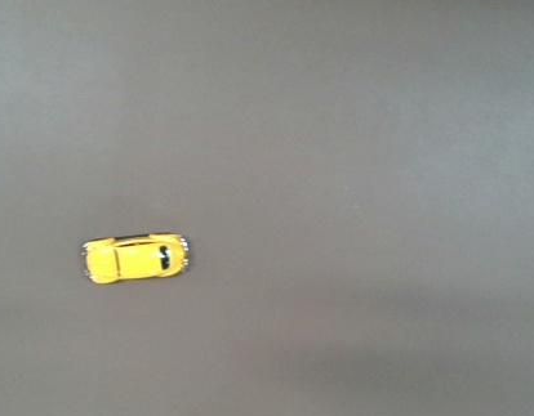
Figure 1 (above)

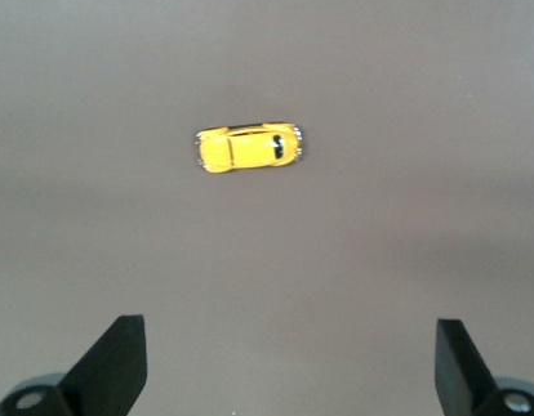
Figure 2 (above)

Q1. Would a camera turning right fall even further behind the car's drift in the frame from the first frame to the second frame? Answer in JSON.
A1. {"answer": "no"}

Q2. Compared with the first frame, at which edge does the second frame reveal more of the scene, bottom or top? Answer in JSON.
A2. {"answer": "bottom"}

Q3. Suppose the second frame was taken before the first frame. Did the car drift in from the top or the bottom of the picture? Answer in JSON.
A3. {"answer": "the top"}

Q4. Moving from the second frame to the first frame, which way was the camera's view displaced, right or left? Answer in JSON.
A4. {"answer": "right"}

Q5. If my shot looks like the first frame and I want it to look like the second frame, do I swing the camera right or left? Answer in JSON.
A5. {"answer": "left"}

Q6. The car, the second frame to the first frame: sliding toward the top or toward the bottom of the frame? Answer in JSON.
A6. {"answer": "toward the bottom"}

